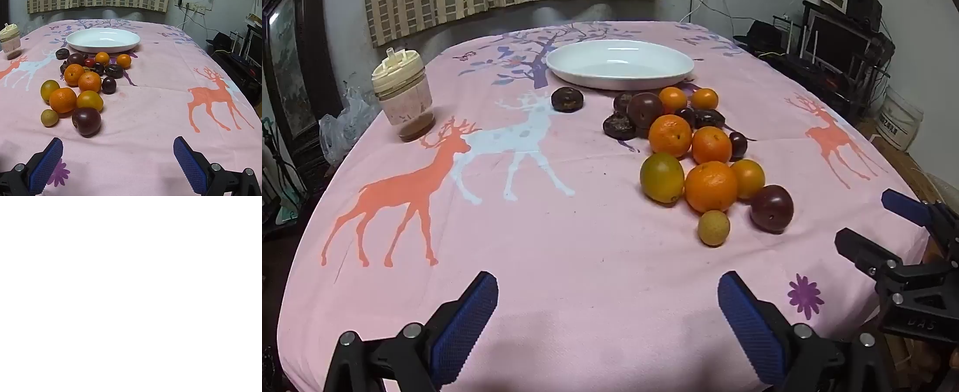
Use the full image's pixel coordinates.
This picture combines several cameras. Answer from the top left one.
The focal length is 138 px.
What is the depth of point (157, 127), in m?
0.197
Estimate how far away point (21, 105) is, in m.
0.214
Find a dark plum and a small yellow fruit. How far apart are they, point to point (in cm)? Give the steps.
Dark plum: at (86, 120), depth ≈ 16.8 cm
Small yellow fruit: at (49, 117), depth ≈ 18.0 cm
Offset across the image ≈ 5.9 cm
Depth offset = 18.0 - 16.8 = 1.2 cm
Straight-line distance = √(offset across the image² + depth offset²) = √(5.9² + 1.2²) = 6.0 cm
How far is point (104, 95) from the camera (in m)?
0.250
